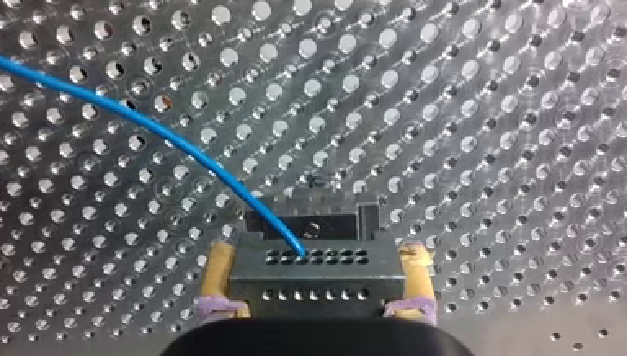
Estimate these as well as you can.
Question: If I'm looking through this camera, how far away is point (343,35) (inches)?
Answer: 10.1 inches

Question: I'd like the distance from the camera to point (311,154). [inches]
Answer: 11.2 inches

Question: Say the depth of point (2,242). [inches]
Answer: 11.9 inches

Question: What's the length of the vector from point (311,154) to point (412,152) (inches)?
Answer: 2.3 inches

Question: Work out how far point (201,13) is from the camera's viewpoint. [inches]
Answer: 10.0 inches

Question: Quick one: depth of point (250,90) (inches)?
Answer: 10.6 inches

